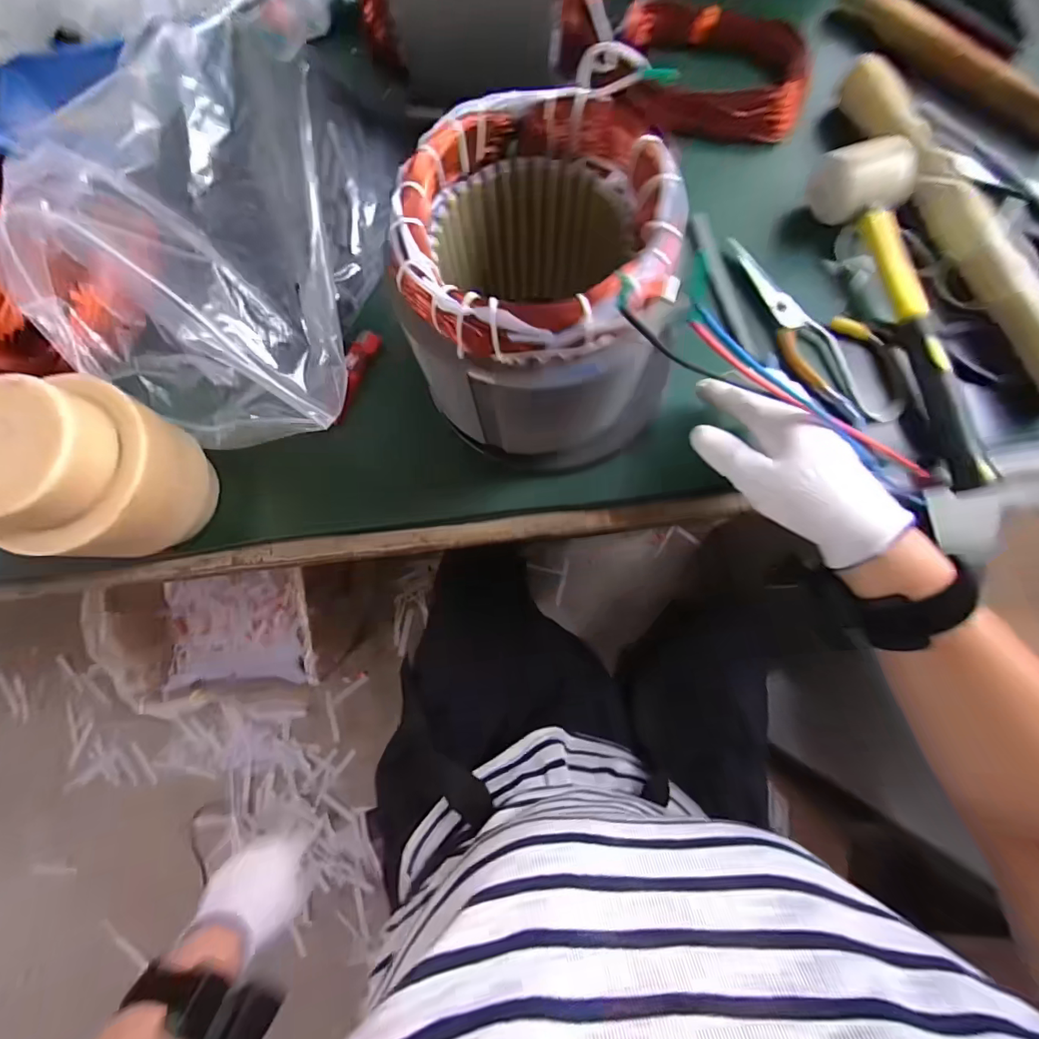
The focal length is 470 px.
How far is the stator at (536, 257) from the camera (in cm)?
29.9
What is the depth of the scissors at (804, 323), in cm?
37.5
